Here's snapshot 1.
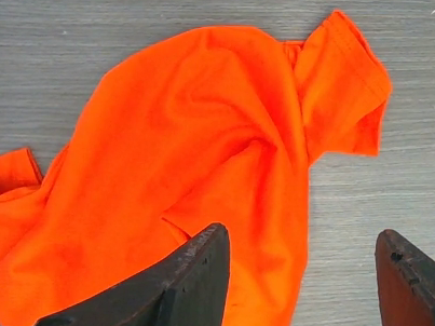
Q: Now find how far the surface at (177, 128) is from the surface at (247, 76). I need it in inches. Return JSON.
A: {"answer_in": 2.5}
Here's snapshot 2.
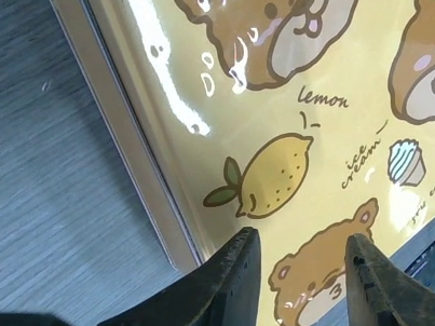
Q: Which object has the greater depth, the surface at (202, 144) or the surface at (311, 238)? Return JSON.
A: {"answer": "surface at (311, 238)"}
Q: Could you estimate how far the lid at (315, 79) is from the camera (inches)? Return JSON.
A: {"answer_in": 5.7}
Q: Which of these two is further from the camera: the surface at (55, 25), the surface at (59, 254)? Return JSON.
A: {"answer": "surface at (59, 254)"}
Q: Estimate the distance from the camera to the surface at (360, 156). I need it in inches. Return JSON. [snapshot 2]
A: {"answer_in": 6.9}
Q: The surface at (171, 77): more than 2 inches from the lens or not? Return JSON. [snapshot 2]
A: {"answer": true}
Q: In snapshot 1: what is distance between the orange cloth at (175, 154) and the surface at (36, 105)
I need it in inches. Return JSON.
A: {"answer_in": 4.3}
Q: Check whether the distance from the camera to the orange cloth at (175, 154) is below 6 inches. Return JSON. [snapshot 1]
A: {"answer": false}
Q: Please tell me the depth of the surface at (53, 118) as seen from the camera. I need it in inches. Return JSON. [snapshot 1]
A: {"answer_in": 14.6}
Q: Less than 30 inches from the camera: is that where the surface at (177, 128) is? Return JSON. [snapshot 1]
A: {"answer": true}
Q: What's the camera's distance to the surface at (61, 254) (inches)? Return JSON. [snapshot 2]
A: {"answer_in": 7.9}
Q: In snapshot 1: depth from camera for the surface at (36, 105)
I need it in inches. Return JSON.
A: {"answer_in": 14.6}
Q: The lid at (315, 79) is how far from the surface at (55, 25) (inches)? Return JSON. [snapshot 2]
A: {"answer_in": 3.2}
